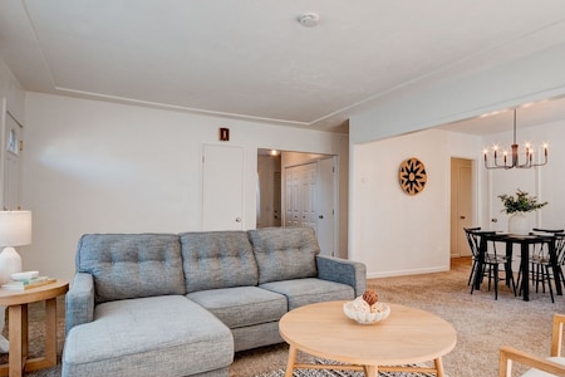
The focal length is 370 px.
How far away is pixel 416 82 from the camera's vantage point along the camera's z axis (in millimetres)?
3848

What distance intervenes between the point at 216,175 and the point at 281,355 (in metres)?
3.34

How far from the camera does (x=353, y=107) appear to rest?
4892 mm

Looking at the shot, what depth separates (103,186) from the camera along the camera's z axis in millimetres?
4887

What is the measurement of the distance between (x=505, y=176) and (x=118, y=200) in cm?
627

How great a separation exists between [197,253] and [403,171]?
3.95 meters

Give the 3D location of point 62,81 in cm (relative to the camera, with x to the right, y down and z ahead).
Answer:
(-234, -115, 416)

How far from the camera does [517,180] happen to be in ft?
19.9

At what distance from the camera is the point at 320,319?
196 centimetres

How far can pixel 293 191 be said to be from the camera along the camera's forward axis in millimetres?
7876

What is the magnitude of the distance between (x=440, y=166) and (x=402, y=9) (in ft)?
14.2

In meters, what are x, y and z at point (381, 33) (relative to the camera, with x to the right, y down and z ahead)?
(0.76, -1.19, 2.79)

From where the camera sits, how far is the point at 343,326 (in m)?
1.86

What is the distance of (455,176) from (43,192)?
7.32m

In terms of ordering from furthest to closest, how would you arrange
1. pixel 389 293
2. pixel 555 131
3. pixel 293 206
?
pixel 293 206
pixel 555 131
pixel 389 293

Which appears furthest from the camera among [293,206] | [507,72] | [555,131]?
[293,206]

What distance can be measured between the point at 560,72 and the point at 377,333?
8.69 feet

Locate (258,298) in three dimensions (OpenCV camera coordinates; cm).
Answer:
(-17, 80, 265)

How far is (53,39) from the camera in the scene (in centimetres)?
312

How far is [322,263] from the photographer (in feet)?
10.9

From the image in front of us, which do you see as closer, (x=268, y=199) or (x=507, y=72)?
(x=507, y=72)

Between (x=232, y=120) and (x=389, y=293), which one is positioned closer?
(x=389, y=293)

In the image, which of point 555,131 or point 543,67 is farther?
point 555,131
